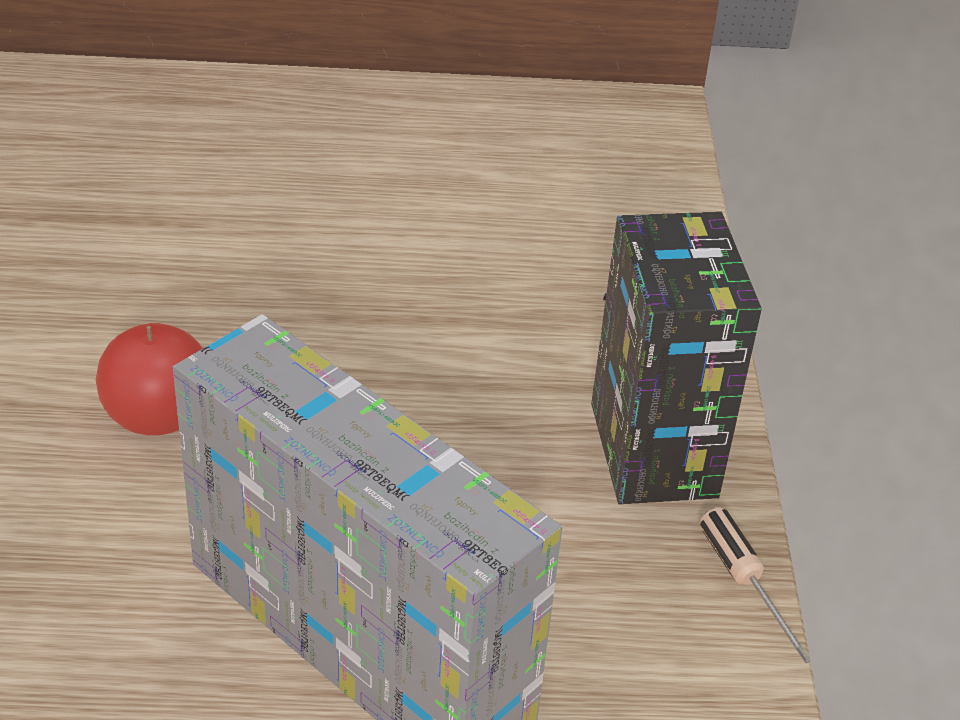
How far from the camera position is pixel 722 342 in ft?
2.982

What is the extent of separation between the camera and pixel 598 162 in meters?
1.273

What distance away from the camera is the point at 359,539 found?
77.7cm

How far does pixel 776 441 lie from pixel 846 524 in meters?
0.170

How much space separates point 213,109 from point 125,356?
15.12 inches

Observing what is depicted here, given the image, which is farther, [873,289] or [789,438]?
[873,289]

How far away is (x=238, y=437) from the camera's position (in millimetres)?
816

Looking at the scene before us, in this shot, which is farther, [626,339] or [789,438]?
[789,438]

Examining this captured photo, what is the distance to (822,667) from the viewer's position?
6.324 ft

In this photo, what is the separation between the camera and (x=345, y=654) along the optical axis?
0.849 meters

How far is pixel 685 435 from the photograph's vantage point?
95.7 centimetres

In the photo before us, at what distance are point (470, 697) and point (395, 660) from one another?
0.168 feet

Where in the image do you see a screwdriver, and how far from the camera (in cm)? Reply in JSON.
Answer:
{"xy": [740, 560], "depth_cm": 93.9}

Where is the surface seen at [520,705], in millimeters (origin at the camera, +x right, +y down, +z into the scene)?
(21, 183, 836)

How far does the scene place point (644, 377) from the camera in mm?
919

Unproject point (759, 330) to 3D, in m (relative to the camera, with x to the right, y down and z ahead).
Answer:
(0.425, -0.045, 2.400)

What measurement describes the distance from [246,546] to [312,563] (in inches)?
2.47

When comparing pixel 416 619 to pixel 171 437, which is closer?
pixel 416 619
